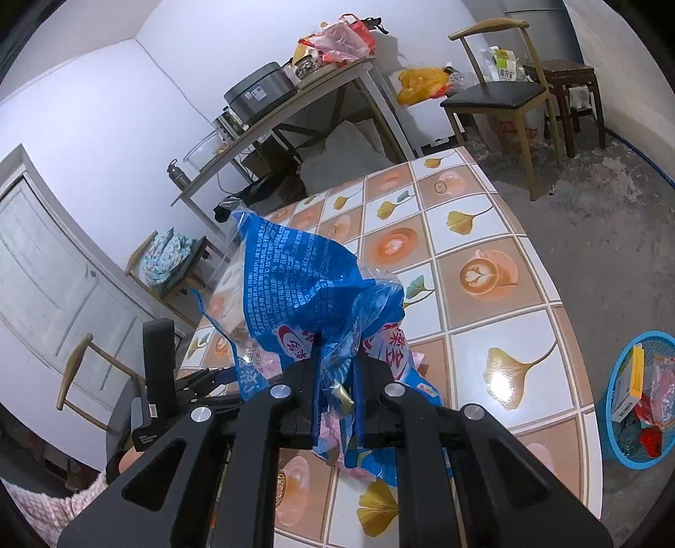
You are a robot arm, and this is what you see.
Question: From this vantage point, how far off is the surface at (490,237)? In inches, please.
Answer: Depth: 9.6 inches.

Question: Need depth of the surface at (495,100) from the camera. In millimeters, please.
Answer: Somewhere near 629 millimeters.

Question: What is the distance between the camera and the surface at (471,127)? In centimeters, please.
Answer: 133.7 centimeters or so.

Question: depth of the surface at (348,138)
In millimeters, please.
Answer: Looks like 1329 millimeters.

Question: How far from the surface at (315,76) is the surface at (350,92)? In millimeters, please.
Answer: 903 millimeters or so.

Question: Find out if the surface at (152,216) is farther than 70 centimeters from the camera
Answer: yes

